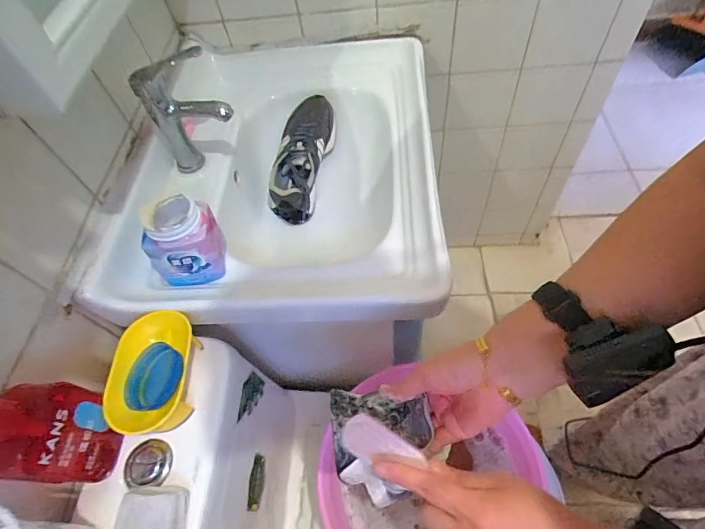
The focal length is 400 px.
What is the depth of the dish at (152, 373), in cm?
50.4
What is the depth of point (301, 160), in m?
0.754
